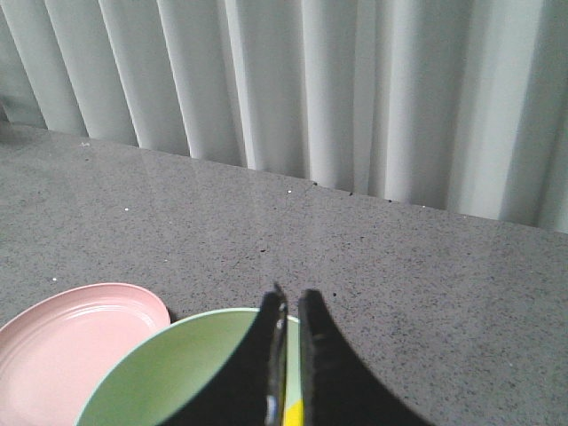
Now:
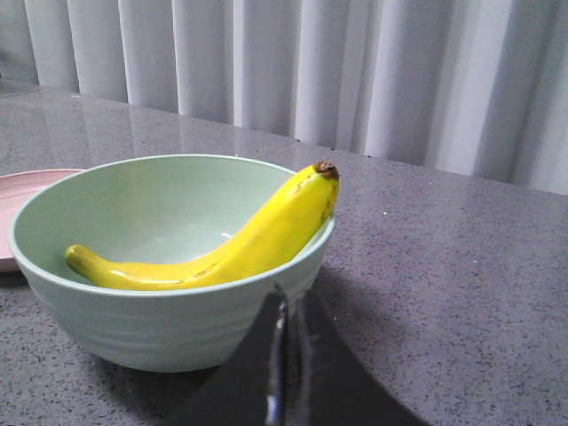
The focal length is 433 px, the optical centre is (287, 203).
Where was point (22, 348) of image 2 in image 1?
out of view
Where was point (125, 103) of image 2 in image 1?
[136, 147]
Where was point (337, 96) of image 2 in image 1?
[350, 139]
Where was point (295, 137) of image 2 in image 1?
[312, 179]
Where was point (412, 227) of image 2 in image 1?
[443, 316]
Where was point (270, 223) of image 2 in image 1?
out of view
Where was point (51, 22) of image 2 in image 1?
[48, 69]
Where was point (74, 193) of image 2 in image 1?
[111, 389]
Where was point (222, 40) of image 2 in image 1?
[224, 86]
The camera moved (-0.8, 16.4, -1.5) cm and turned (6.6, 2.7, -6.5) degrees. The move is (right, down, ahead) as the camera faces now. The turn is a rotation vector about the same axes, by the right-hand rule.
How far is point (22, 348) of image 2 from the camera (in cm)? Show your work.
Match in image 1: out of view, so can't triangulate
Depth: about 28.8 cm
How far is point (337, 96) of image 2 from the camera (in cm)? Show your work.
Match in image 1: (350, 139)
Lens distortion: small
With the camera's turn undone = (350, 139) rotated by (-6.6, -2.7, 6.5) degrees = (333, 196)
Shift in y = 196 - 96 = 100 px
Pixels from centre = 196 - 203 = -7 px
Depth = (focal length * move down - pixels from centre * move ahead) / shift = (433 * 16.4 - (-7) * (-1.5)) / 100 = (7101.2 - 10.5) / 100 = 7090.7 / 100 = 70.9 cm
